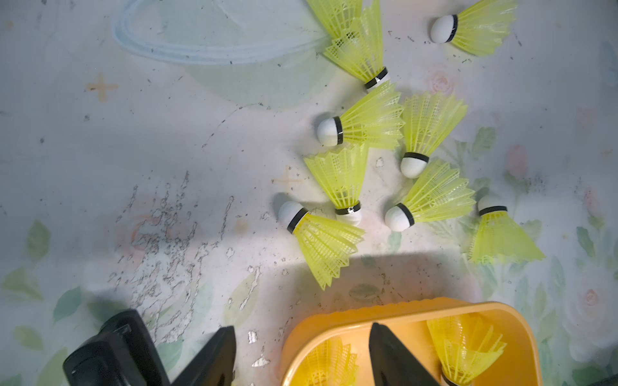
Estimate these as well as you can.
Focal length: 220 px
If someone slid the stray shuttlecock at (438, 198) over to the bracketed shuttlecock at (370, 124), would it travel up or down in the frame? Up.
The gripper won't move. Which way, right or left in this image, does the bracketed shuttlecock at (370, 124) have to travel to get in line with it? Left.
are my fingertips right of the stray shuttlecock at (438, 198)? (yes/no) No.
